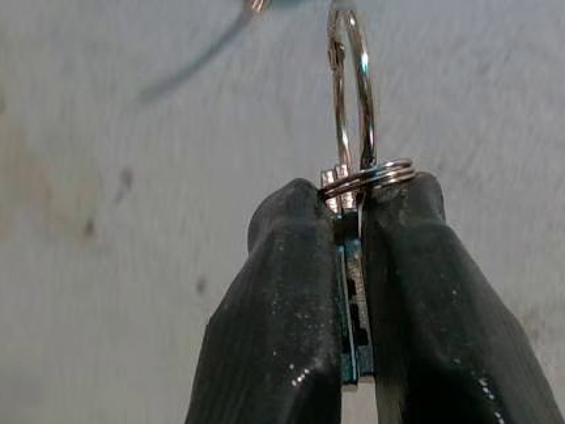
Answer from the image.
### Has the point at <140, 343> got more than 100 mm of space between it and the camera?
yes

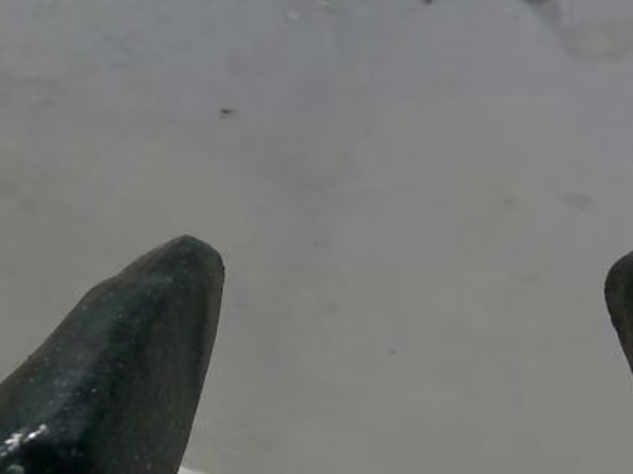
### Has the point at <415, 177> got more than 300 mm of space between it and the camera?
yes

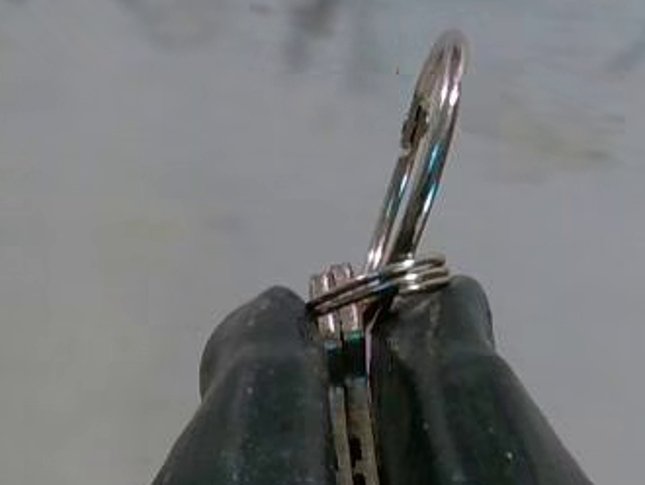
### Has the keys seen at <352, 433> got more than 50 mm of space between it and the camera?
yes

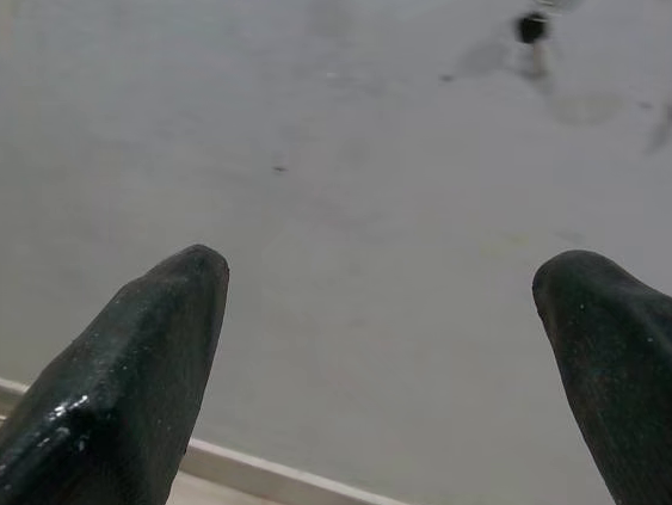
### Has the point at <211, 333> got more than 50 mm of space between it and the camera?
yes

